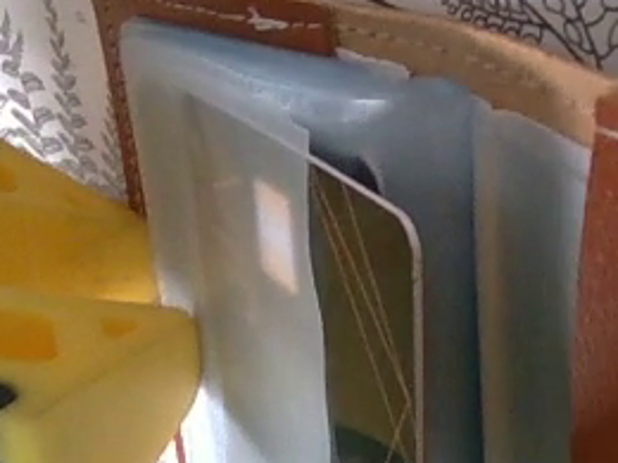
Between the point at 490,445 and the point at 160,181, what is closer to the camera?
the point at 490,445

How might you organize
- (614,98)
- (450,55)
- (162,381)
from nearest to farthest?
(614,98) < (450,55) < (162,381)

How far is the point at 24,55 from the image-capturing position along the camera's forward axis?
190mm

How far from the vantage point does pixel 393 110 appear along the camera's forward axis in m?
0.092

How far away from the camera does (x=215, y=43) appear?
0.120 meters

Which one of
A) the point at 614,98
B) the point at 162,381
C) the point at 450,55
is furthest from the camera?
the point at 162,381

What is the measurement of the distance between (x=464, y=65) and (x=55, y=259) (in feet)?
0.283

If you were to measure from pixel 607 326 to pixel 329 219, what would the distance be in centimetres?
3.6

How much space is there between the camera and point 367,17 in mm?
99

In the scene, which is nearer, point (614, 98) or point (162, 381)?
point (614, 98)

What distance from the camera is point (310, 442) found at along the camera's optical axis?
4.77 inches

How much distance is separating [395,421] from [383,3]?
1.76 inches

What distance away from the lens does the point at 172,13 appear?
0.131 metres

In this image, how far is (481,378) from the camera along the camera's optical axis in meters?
0.099

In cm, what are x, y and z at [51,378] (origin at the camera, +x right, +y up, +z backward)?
(-3.0, -1.7, -11.1)

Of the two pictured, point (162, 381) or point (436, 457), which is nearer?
point (436, 457)

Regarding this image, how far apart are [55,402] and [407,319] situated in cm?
4.2

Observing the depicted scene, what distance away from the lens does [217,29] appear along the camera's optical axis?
12.2 cm

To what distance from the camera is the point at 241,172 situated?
119 mm

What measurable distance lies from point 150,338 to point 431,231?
0.160 ft

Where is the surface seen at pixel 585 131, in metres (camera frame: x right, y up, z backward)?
(0.023, 0.008, -0.076)

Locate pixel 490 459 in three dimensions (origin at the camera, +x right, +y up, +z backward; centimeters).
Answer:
(2.0, -2.5, -10.1)

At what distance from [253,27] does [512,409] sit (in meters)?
0.055
